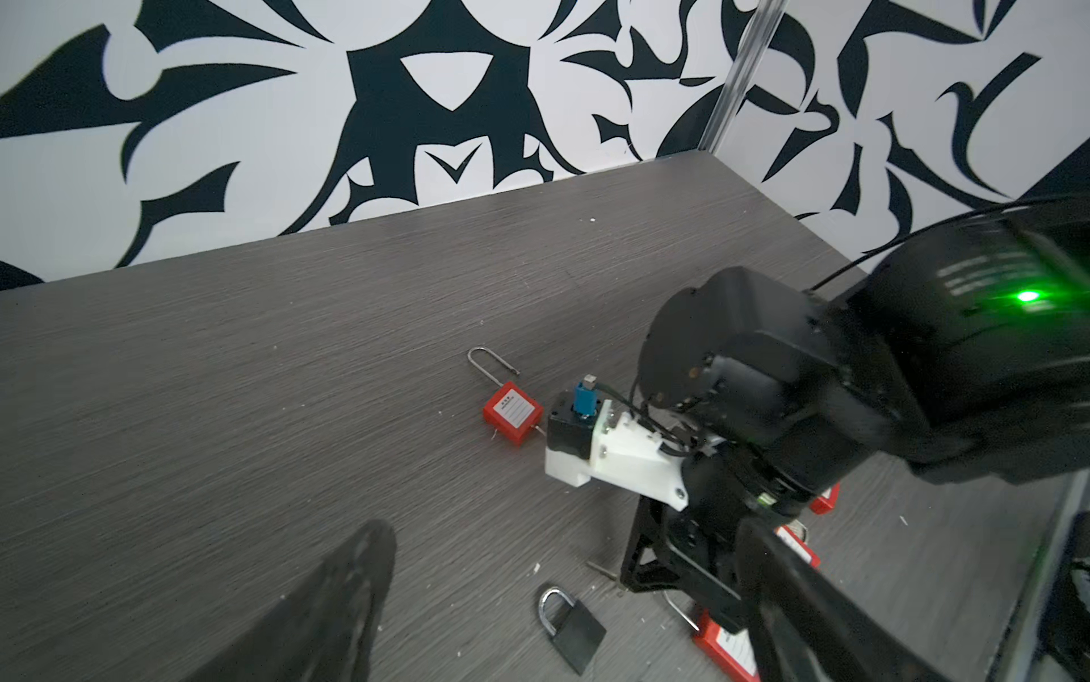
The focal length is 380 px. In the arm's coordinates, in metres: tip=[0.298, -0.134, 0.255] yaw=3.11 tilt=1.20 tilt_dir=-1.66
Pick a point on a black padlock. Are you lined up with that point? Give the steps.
Black padlock: at (577, 640)
Where the gripper would land if lowered vertically: (506, 642)
Gap right in the image ≈ 0.051 m
Gap up in the image ≈ 0.001 m
Image right, in the arm's axes = (cos(yaw), sin(yaw)) = (cos(3.11), sin(3.11)) = (-1.000, 0.032)
Image up, in the arm's axes = (-sin(yaw), cos(yaw)) = (-0.032, -1.000)
Move = gap right · image right + gap up · image up = 0.051 · (-1.000, 0.032) + 0.001 · (-0.032, -1.000) = (-0.051, 0.001) m
New position = tip + move = (0.298, -0.134) + (-0.051, 0.001) = (0.247, -0.133) m
Distance to move = √((-0.051)² + 0.001²) = 0.051 m
Lined up (within 0.02 m)? 0.051 ≥ 0.02, so no
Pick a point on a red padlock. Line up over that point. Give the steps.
Red padlock: at (512, 410)
Where the gripper would land if lowered vertically: (506, 642)
Gap right in the image ≈ -0.008 m
Gap up in the image ≈ 0.161 m
Image right, in the arm's axes = (cos(yaw), sin(yaw)) = (cos(3.11), sin(3.11)) = (-1.000, 0.032)
Image up, in the arm's axes = (-sin(yaw), cos(yaw)) = (-0.032, -1.000)
Move = gap right · image right + gap up · image up = -0.008 · (-1.000, 0.032) + 0.161 · (-0.032, -1.000) = (0.003, -0.161) m
New position = tip + move = (0.298, -0.134) + (0.003, -0.161) = (0.301, -0.295) m
Distance to move = √(0.003² + (-0.161)²) = 0.161 m
Lined up before the move (within 0.02 m)? 0.161 ≥ 0.02, so no
